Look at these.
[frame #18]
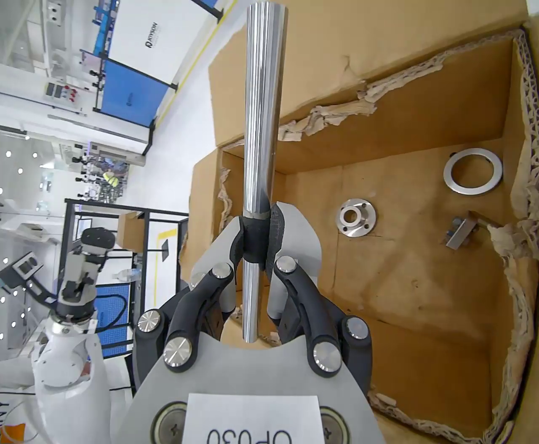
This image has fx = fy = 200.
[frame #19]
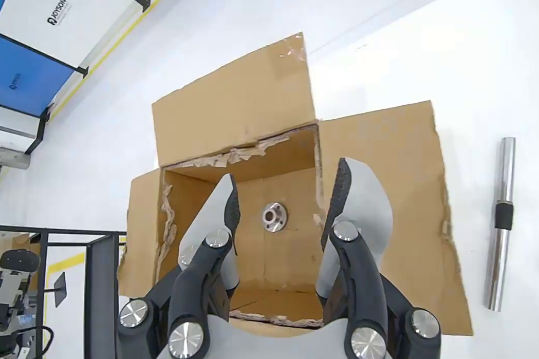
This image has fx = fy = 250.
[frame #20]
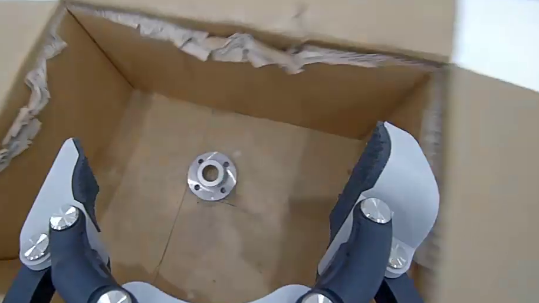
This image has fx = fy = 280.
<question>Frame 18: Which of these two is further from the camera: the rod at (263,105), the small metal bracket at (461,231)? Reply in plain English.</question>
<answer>Of the rod at (263,105) and the small metal bracket at (461,231), the camera is farther from the small metal bracket.</answer>
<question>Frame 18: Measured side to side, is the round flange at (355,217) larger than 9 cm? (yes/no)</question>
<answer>No.</answer>
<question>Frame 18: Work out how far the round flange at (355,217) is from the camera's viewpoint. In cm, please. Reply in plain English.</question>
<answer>The distance between the lens and the round flange at (355,217) is 29.0 cm.</answer>
